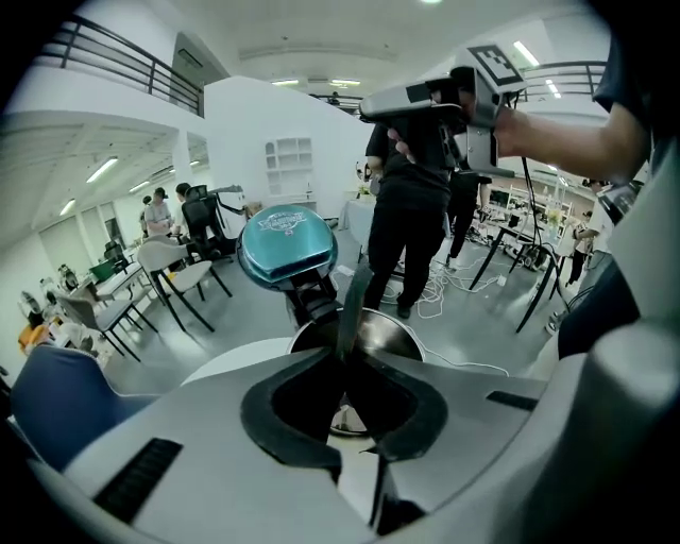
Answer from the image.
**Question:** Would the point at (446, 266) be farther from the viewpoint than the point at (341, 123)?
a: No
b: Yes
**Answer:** a

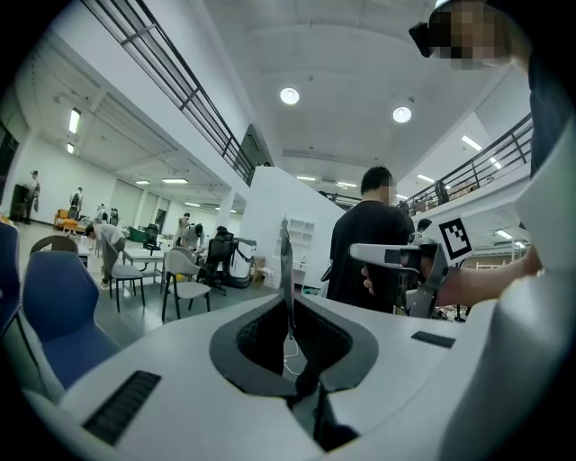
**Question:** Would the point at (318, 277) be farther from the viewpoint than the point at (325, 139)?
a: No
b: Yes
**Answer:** a

